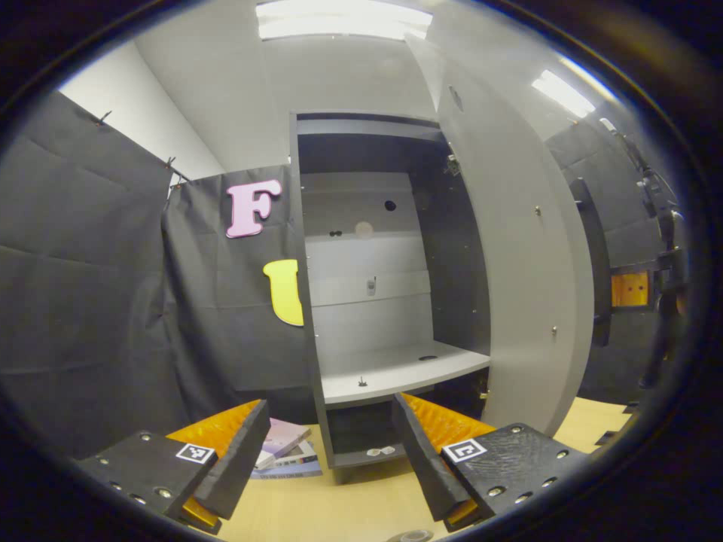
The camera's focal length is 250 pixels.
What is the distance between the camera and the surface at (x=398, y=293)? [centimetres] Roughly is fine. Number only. 73
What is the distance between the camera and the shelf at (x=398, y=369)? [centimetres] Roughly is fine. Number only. 50
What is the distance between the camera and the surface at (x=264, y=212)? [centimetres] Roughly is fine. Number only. 108
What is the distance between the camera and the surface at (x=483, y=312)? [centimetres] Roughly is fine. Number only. 49
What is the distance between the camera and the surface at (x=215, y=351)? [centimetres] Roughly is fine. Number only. 83
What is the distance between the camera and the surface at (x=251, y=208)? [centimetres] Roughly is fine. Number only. 108
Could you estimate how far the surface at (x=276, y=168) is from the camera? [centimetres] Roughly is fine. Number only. 118
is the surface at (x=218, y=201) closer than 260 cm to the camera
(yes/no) yes
